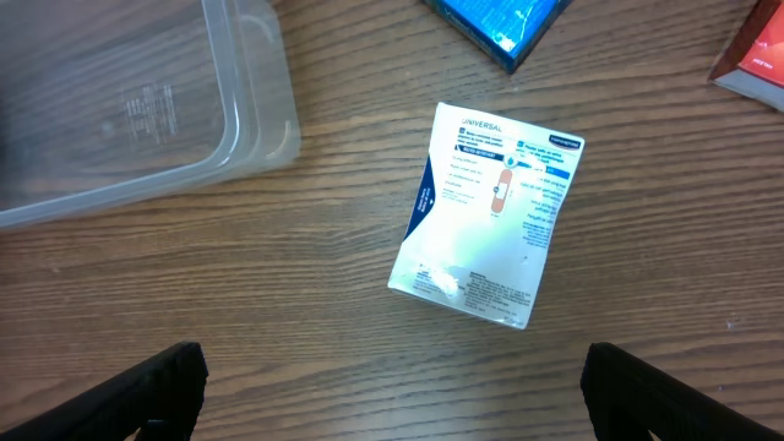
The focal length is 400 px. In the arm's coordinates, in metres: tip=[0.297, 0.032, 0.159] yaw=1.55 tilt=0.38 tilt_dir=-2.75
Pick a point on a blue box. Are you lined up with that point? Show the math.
Blue box: pixel (505, 25)
Where the gripper would land: (425, 263)
Error right in the image ≈ 0.041 m
Error up in the image ≈ 0.130 m
Image right, in the arm's axes = (cos(yaw), sin(yaw)) = (cos(1.55), sin(1.55)) = (0.021, 1.000)
Image up, in the arm's axes = (-sin(yaw), cos(yaw)) = (-1.000, 0.021)
Move = error right · image right + error up · image up = 0.041 · (0.021, 1.000) + 0.130 · (-1.000, 0.021) = (-0.129, 0.044) m
Target = tip + move = (0.297, 0.032) + (-0.129, 0.044) = (0.168, 0.076) m
Distance to move = √((-0.129)² + 0.044²) = 0.136 m
Lined up (within 0.02 m)? 0.136 ≥ 0.02, so no
